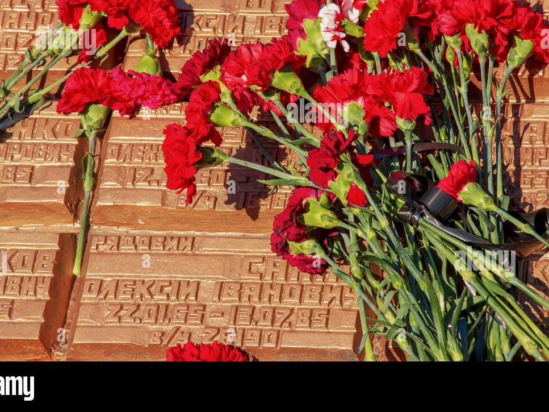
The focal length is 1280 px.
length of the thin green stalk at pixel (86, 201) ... 125 mm
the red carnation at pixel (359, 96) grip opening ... 61 mm
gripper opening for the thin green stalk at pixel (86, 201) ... 5 mm
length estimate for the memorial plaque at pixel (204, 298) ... 240 mm
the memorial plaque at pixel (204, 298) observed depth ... 1096 mm
